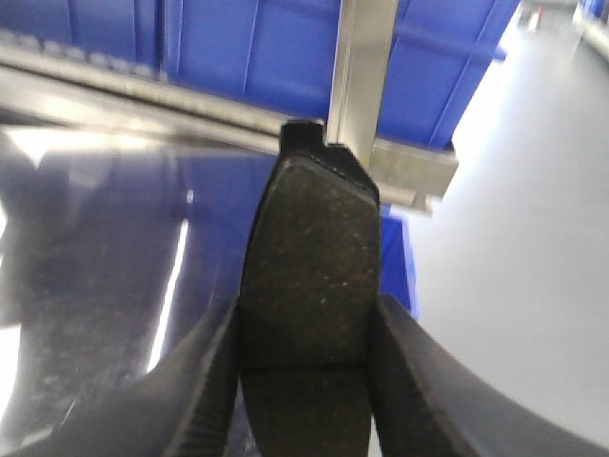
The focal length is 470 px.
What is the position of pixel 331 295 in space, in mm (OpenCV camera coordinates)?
(7, 20, 115)

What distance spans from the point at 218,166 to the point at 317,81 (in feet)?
0.626

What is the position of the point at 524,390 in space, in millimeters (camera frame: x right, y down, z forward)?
(645, 516, 1379)

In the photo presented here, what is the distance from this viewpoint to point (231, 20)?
632 millimetres

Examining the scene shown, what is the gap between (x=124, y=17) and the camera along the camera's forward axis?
2.276 feet

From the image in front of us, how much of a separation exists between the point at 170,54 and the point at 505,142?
7.328 ft

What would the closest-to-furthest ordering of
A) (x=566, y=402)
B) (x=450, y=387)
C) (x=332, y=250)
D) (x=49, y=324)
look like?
(x=450, y=387) → (x=332, y=250) → (x=49, y=324) → (x=566, y=402)

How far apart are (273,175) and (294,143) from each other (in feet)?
0.035

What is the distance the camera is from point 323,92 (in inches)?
26.64

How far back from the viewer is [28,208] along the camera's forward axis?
50.8 centimetres

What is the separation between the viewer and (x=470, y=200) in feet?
6.713

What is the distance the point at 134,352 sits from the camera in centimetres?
37.3

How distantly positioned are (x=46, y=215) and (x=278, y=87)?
1.149 feet

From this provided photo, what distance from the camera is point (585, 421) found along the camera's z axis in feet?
4.377

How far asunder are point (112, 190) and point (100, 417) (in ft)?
1.705

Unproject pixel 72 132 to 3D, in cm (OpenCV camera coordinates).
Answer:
(-31.2, -11.0, 64.3)

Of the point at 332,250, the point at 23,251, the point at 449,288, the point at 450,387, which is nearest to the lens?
the point at 450,387

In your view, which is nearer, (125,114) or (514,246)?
(125,114)

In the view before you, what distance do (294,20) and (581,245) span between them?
1.758 metres

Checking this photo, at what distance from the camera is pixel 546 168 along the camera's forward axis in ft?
7.669

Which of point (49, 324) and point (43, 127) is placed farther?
point (43, 127)

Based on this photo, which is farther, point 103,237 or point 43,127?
point 43,127

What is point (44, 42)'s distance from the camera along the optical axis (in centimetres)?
73.0
